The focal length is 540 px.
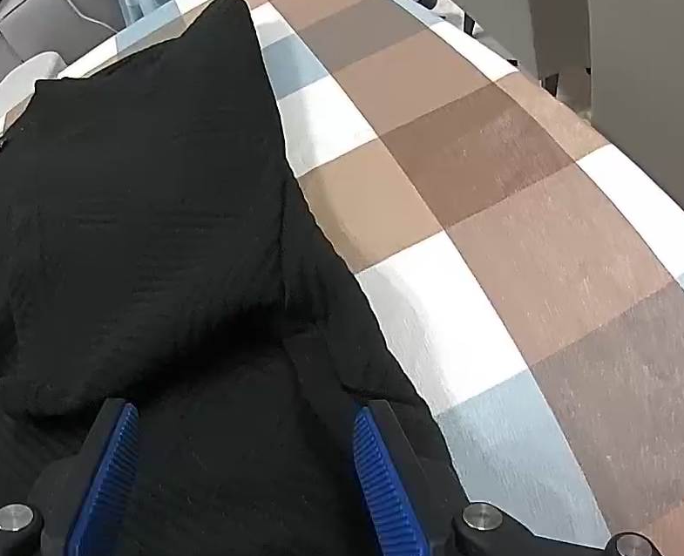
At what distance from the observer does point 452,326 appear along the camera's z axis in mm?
199

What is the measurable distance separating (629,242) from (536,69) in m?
0.620

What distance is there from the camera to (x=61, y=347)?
210mm

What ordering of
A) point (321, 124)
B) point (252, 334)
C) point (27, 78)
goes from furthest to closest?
1. point (27, 78)
2. point (321, 124)
3. point (252, 334)

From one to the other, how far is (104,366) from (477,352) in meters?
0.145

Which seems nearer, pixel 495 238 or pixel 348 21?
pixel 495 238

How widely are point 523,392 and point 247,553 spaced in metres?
0.106

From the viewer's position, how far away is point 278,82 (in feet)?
1.049

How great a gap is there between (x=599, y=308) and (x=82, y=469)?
177 millimetres

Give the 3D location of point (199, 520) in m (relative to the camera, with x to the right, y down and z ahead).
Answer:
(-0.043, 0.078, 0.154)

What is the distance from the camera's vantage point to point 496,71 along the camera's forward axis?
0.270 metres

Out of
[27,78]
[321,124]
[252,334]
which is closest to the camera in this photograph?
[252,334]

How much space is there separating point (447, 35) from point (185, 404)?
25.6 cm

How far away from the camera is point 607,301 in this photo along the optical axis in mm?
185

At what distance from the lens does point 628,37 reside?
0.907ft

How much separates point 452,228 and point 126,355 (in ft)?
0.472

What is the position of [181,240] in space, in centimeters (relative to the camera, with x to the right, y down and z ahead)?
(-7.0, -1.6, 22.7)

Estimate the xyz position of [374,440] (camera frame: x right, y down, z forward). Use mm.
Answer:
(8, 35, 114)

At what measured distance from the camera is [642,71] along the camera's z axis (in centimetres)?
28.3

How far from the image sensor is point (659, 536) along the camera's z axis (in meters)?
0.136

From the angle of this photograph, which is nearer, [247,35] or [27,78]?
[247,35]

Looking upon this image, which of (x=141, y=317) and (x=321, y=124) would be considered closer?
(x=141, y=317)

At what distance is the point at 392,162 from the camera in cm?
25.4
